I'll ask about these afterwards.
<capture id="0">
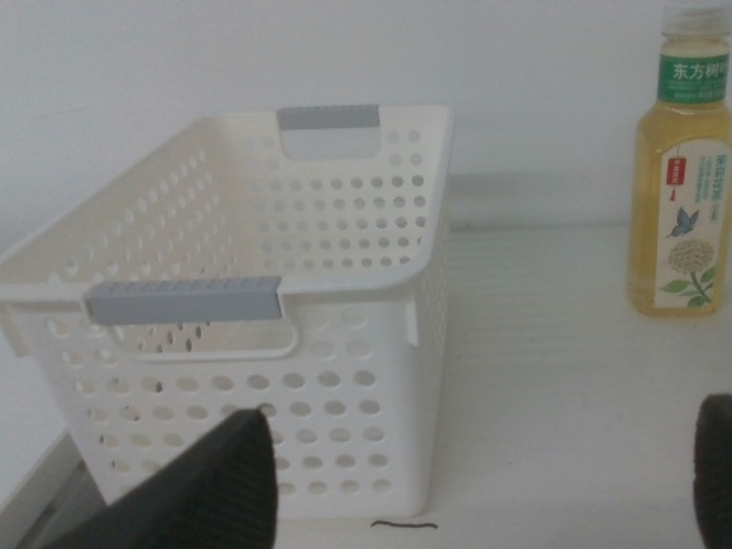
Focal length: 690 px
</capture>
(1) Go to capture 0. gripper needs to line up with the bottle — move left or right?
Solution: Right.
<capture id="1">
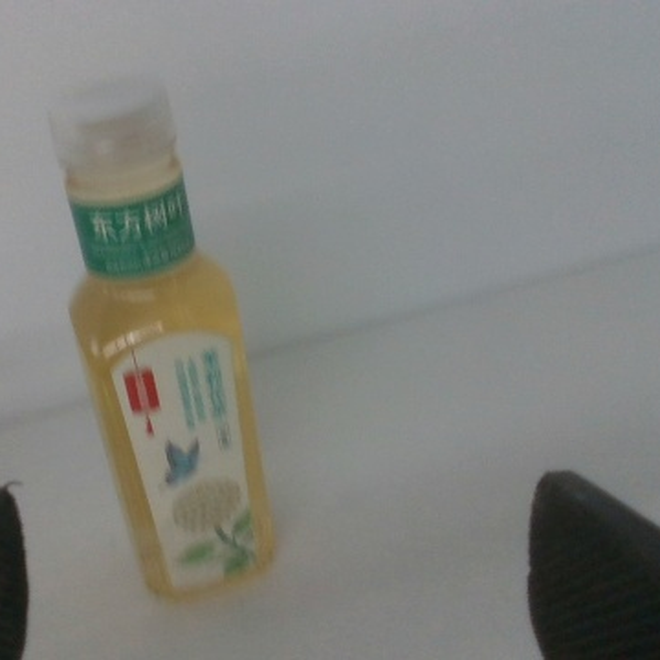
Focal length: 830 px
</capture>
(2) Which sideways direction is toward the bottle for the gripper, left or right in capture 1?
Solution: Left.
